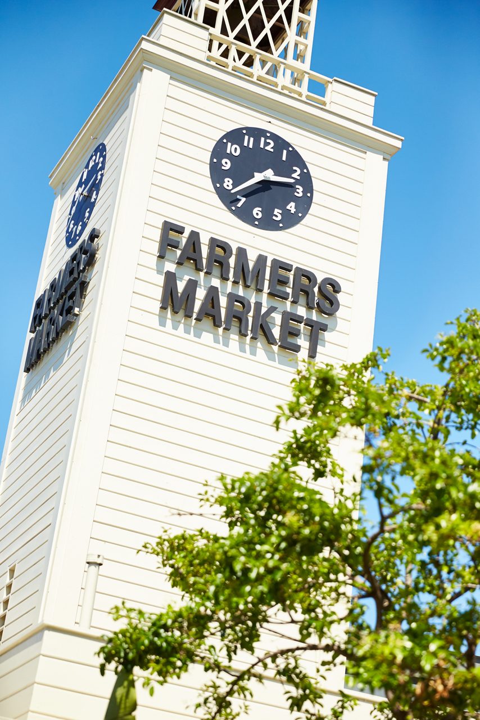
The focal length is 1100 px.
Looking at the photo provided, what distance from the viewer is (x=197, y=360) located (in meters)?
17.5

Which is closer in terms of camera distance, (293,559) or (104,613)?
(293,559)

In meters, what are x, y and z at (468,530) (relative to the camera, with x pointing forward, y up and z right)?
(8.92, -1.38, 1.86)

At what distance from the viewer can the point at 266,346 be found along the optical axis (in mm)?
18125

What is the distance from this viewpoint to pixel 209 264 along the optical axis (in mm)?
17953

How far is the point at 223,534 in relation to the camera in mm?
16312

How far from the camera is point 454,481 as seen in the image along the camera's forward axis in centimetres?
920

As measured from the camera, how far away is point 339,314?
19.0m

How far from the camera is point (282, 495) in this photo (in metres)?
10.2

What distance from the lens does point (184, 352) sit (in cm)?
1741

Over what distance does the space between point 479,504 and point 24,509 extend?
10.3m

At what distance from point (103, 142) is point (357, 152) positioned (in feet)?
15.4

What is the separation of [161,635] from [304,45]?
14607 millimetres

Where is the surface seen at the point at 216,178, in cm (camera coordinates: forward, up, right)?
(1877, 311, -40)

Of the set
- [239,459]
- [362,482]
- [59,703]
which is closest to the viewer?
[362,482]

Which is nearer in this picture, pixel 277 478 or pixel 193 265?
pixel 277 478

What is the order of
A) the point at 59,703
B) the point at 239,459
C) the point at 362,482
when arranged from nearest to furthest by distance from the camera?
the point at 362,482
the point at 59,703
the point at 239,459

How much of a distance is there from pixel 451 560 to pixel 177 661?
11.6 ft

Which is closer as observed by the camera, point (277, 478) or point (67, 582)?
point (277, 478)

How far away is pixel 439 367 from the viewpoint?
11039 mm

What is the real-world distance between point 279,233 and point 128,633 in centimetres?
994

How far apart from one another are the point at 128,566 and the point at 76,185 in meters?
8.56

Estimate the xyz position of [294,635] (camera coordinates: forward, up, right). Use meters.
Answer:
(16.14, -4.05, 0.80)
